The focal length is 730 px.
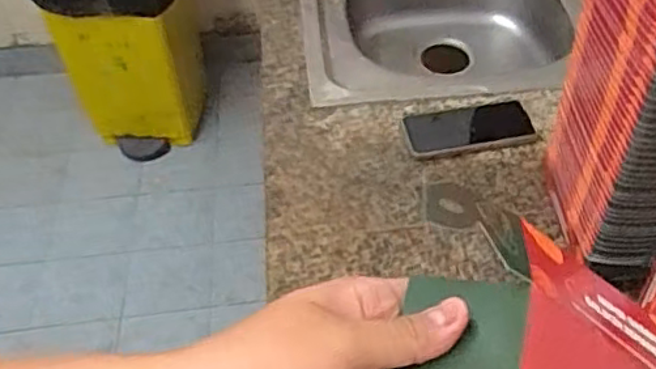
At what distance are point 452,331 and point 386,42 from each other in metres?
1.085

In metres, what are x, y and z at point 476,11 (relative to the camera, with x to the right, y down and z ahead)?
(0.278, -0.323, 1.338)

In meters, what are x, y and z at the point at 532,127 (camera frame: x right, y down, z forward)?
(0.265, -0.074, 0.917)

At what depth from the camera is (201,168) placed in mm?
2116

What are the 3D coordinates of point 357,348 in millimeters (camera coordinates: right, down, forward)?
(13, 68, 305)

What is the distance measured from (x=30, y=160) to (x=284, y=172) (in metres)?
1.453

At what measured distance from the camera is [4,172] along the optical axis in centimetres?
214.4

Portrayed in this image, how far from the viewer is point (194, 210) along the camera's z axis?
6.813ft

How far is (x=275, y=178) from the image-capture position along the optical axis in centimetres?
90.4

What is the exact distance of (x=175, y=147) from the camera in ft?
7.135

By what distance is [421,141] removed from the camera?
3.061 ft

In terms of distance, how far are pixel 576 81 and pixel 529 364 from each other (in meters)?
0.458

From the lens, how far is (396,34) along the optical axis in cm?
135.1

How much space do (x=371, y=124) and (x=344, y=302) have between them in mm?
649

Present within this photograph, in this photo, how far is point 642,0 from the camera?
560 millimetres

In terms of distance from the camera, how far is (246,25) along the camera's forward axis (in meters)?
2.372
